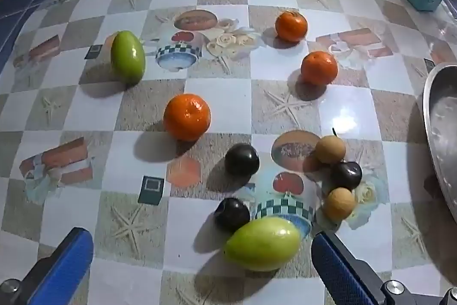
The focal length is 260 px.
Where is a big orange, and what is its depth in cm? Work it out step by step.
Position in the image: (187, 113)
Edges: (170, 100), (203, 133)
Span in the image = √((203 - 170)² + (133 - 100)²) = 47 px
Physical span ≈ 3.9 cm
Distance = focal length × physical span / span in the image = 260 × 3.9 / 47 = 21.6 cm
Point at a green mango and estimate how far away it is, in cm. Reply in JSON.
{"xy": [263, 244], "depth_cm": 16.6}
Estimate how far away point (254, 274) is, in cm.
18.9
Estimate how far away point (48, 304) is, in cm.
6.3
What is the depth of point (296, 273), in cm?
18.4
